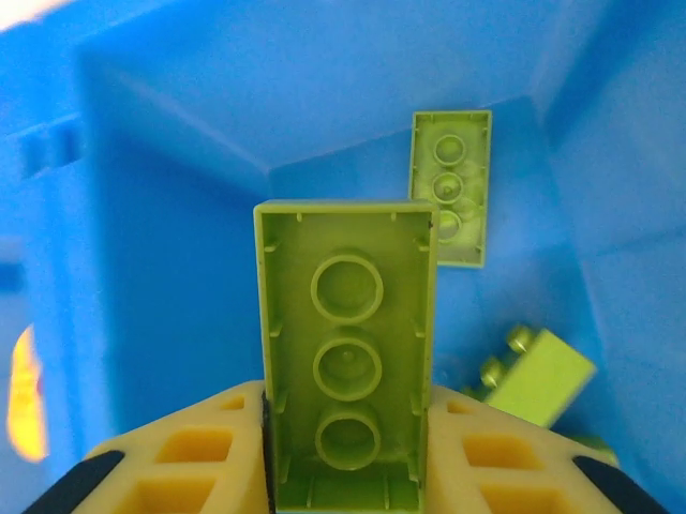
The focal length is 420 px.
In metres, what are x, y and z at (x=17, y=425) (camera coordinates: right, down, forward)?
(-0.150, 0.078, 0.193)

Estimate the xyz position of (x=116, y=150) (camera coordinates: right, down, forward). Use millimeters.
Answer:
(-59, -28, 110)

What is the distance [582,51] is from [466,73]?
0.129 ft

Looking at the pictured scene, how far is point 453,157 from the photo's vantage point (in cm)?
17.5

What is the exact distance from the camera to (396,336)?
0.08m

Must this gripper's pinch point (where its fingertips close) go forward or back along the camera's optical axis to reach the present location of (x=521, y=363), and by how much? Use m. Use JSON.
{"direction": "forward", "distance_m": 0.049}

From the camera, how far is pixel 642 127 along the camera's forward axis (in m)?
0.10

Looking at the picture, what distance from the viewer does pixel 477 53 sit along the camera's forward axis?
0.467ft

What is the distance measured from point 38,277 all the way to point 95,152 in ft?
0.11

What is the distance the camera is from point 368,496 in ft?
0.27

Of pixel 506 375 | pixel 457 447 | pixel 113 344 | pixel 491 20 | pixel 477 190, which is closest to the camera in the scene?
pixel 457 447

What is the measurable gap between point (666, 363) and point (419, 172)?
10.8 centimetres

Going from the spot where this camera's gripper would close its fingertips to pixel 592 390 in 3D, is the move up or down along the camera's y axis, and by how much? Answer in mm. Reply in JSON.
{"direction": "down", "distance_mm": 19}

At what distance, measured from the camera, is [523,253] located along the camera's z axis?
0.17 m

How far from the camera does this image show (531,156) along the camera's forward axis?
0.17m

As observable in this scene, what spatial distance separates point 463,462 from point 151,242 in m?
0.10

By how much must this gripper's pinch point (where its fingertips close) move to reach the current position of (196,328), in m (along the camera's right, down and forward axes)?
(-0.045, -0.012, 0.033)

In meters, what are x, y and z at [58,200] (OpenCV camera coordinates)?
(-0.069, -0.014, 0.102)

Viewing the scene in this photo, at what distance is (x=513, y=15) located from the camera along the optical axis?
125 mm

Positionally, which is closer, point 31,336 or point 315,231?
point 315,231

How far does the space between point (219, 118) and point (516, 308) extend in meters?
0.14

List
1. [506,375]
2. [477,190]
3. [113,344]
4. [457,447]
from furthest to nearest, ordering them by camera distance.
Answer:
[477,190] > [506,375] > [113,344] > [457,447]

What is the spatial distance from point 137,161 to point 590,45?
13.4 centimetres

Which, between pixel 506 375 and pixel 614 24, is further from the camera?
pixel 506 375

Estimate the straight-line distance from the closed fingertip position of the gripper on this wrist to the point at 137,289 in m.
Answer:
0.06

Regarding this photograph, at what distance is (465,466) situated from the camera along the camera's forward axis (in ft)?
0.20

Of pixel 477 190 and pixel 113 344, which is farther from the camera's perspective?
pixel 477 190
